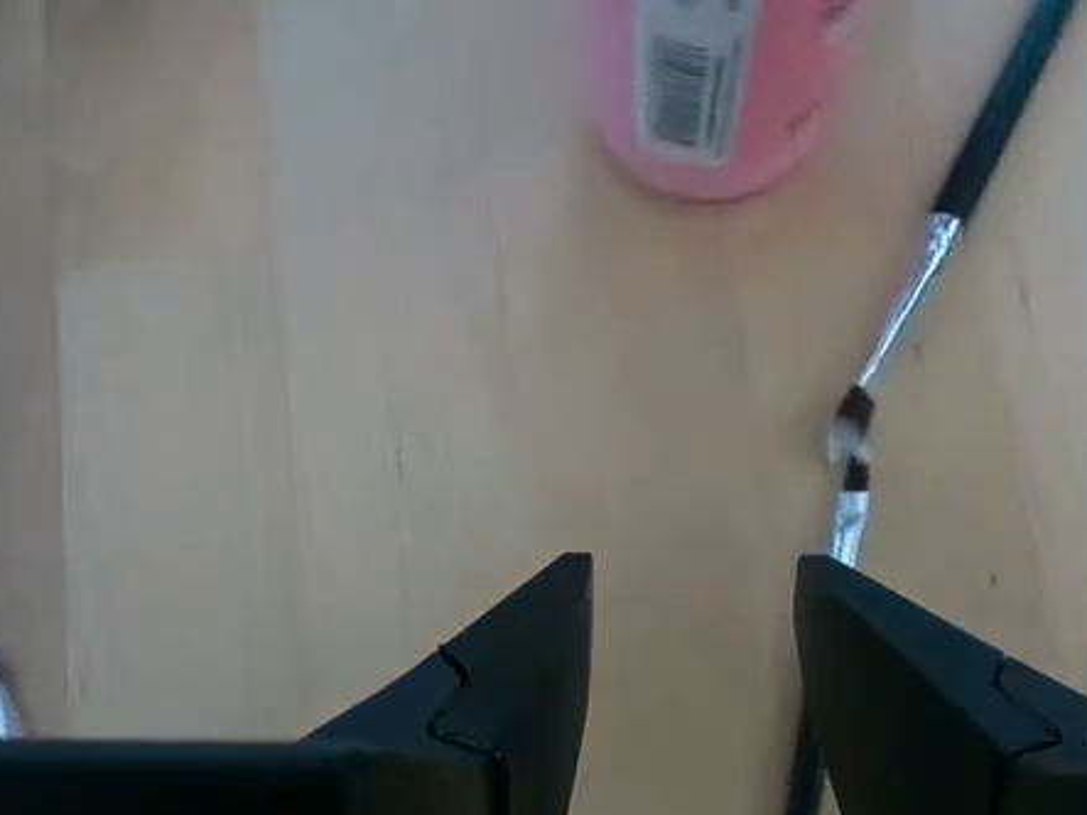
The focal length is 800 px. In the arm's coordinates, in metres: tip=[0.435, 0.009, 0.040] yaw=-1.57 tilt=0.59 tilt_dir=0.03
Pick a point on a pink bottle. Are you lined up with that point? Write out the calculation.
Pink bottle: at (717, 72)
Where the gripper would land: (678, 604)
Error right in the image ≈ 0.006 m
Error up in the image ≈ 0.079 m
Image right, in the arm's axes = (cos(yaw), sin(yaw)) = (cos(-1.57), sin(-1.57)) = (0.001, -1.000)
Image up, in the arm's axes = (-sin(yaw), cos(yaw)) = (1.000, 0.001)
Move = error right × image right + error up × image up = 0.006 × (0.001, -1.000) + 0.079 × (1.000, 0.001) = (0.079, -0.006) m
Target = tip + move = (0.435, 0.009) + (0.079, -0.006) = (0.514, 0.003) m
Length of the move = √(0.079² + (-0.006)²) = 0.079 m
Lined up (within 0.02 m)? 0.079 ≥ 0.02, so no
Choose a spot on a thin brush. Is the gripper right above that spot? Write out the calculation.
Thin brush: at (999, 114)
Where the gripper would land: (678, 604)
Error right in the image ≈ 0.069 m
Error up in the image ≈ 0.100 m
Image right, in the arm's axes = (cos(yaw), sin(yaw)) = (cos(-1.57), sin(-1.57)) = (0.001, -1.000)
Image up, in the arm's axes = (-sin(yaw), cos(yaw)) = (1.000, 0.001)
Move = error right × image right + error up × image up = 0.069 × (0.001, -1.000) + 0.100 × (1.000, 0.001) = (0.100, -0.069) m
Target = tip + move = (0.435, 0.009) + (0.100, -0.069) = (0.535, -0.060) m
Length of the move = √(0.100² + (-0.069)²) = 0.121 m
Lined up (within 0.02 m)? 0.121 ≥ 0.02, so no
